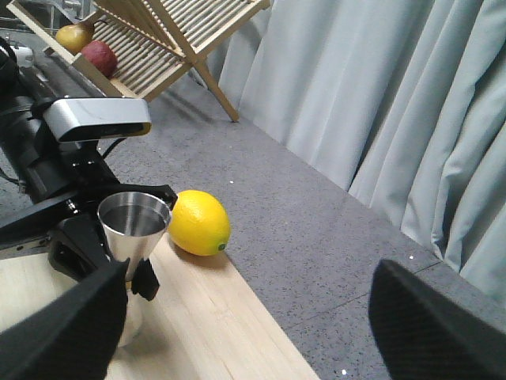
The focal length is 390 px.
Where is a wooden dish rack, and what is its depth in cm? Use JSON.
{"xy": [159, 39], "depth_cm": 77.8}
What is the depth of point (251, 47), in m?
0.90
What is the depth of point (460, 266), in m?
0.58
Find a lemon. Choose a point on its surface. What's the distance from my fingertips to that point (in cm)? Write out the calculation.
Where the fingertips would meet: at (258, 286), depth ~ 11.7 cm
Lemon: at (199, 227), depth ~ 40.1 cm
Ahead = object depth - fingertip depth = 40.1 - 11.7 = 28.4 cm
Right of the fingertips ~ -5.9 cm
Down from the fingertips ~ 1.6 cm
Total distance = sqrt(ahead**2 + right**2 + down**2) = sqrt(28.4**2 + (-5.9)**2 + 1.6**2) = 29.1 cm
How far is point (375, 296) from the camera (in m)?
0.11
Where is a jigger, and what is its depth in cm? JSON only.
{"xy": [134, 218], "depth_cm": 26.8}
